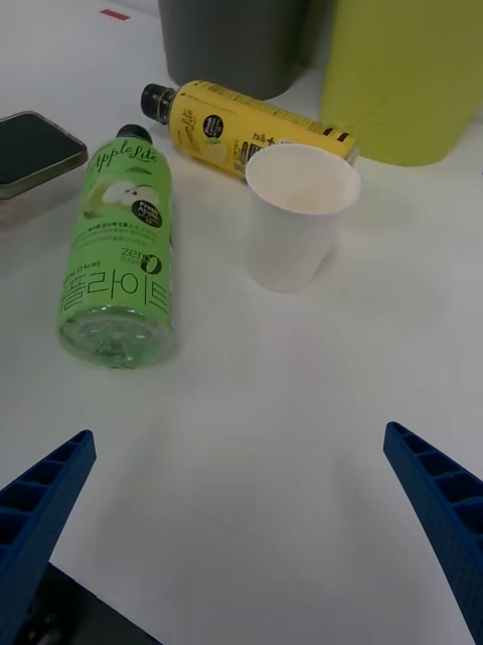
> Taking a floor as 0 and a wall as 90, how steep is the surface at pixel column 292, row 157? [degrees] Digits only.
74
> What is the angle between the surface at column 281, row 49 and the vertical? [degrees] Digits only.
6
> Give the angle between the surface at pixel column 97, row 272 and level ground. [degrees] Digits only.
13
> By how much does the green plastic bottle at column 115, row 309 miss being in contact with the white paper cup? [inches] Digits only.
1.9
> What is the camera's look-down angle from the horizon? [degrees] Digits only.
54
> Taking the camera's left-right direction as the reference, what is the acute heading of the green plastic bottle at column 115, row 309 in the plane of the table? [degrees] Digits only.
85
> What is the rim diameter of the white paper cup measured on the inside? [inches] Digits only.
2.6
